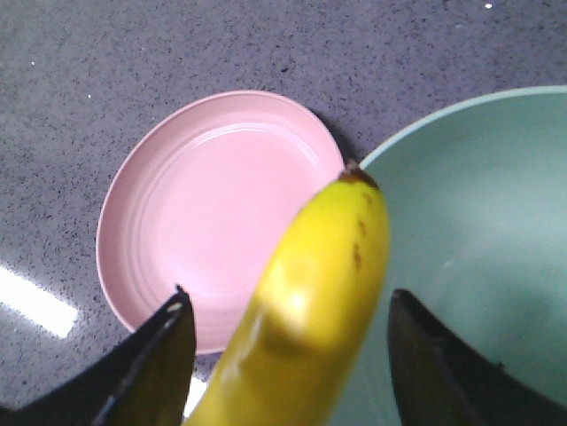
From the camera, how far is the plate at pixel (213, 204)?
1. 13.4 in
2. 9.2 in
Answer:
1. 13.4 in
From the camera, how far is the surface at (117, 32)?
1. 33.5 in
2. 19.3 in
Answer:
2. 19.3 in
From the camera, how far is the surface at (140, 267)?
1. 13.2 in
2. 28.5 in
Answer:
1. 13.2 in
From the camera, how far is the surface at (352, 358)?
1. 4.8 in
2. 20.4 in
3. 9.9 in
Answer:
1. 4.8 in
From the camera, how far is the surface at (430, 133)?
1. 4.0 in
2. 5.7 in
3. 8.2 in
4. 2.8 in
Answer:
3. 8.2 in
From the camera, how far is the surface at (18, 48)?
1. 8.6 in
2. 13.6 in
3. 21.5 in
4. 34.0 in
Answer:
3. 21.5 in
